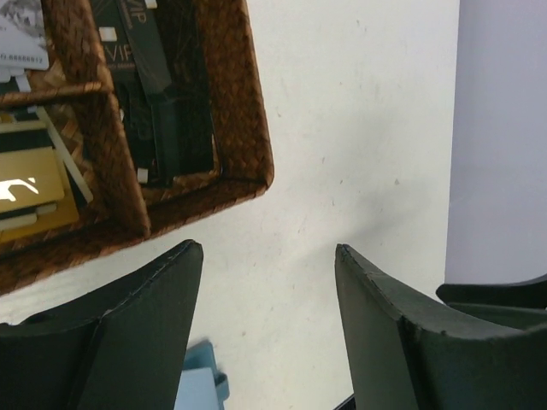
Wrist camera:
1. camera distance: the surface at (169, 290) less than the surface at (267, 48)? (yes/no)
Yes.
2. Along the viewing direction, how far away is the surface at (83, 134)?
Around 27.2 cm.
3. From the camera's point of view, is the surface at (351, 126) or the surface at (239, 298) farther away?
The surface at (351, 126).
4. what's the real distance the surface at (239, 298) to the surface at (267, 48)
Around 26.0 cm.
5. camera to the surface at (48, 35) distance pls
Around 24.9 cm.
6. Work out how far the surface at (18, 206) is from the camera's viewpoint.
Around 24.2 cm.
